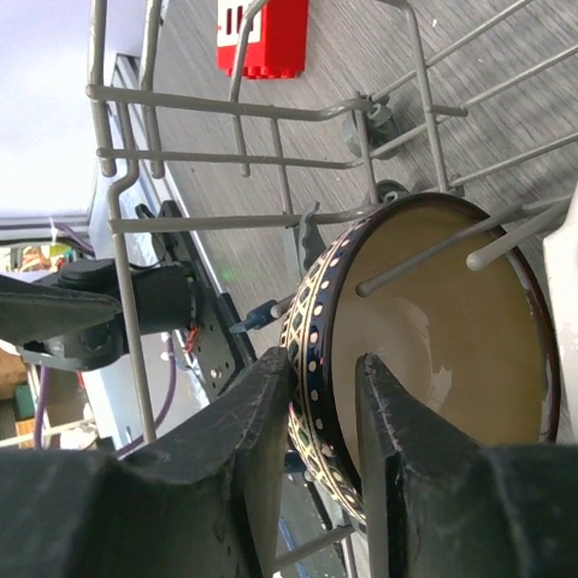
- Give me the fingertip distance to the red block.
- 25.0 cm
- How far is the tan bowl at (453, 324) from me, looking through this camera?
- 18.5 cm
- The tan bowl, relative to the gripper: left side or right side?
- right
